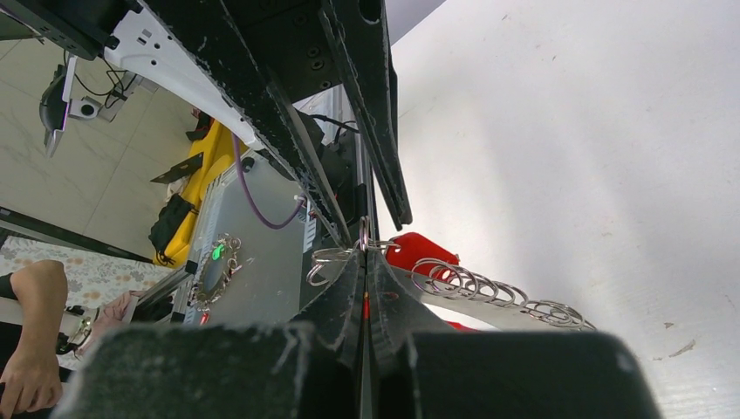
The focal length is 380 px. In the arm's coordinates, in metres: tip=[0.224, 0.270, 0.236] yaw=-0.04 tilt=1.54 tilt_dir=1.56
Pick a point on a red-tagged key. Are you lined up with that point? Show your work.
Red-tagged key: at (417, 248)
Spot straight below the gripper: (437, 298)
Offset right in the image ≈ 0.006 m, ignoring height (the point only appears left of the landing spot because of the viewpoint)
Offset up in the image ≈ 0.015 m
Image right, in the arm's axes = (cos(yaw), sin(yaw)) = (cos(-0.04), sin(-0.04)) = (0.999, -0.040)
Image up, in the arm's axes = (-sin(yaw), cos(yaw)) = (0.040, 0.999)
Move = offset right · image right + offset up · image up = 0.006 · (0.999, -0.040) + 0.015 · (0.040, 0.999) = (0.007, 0.015) m
Goal = tip + move = (0.224, 0.270) + (0.007, 0.015) = (0.231, 0.285) m
Distance to move = √(0.007² + 0.015²) = 0.017 m
Lined up (within 0.02 m)? 0.017 < 0.02, so yes
